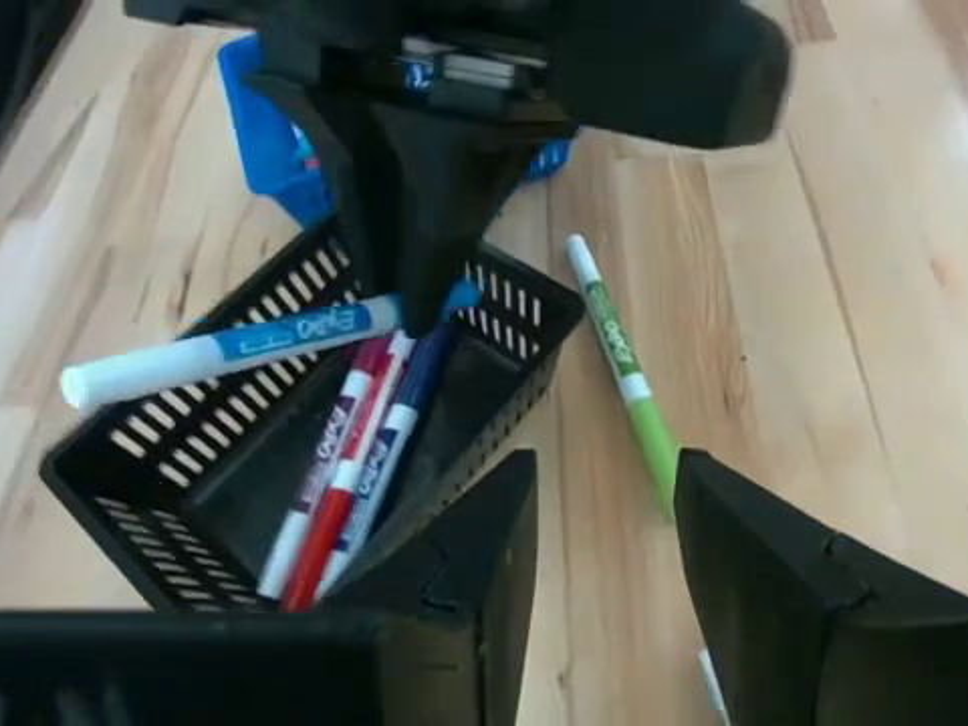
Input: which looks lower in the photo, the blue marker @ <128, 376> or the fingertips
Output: the fingertips
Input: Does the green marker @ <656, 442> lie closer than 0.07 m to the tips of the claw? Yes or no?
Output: no
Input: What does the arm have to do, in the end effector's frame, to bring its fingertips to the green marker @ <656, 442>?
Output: 0.028 m to the right, 0.053 m down and 0.122 m forward
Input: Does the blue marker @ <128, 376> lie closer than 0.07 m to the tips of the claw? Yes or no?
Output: no
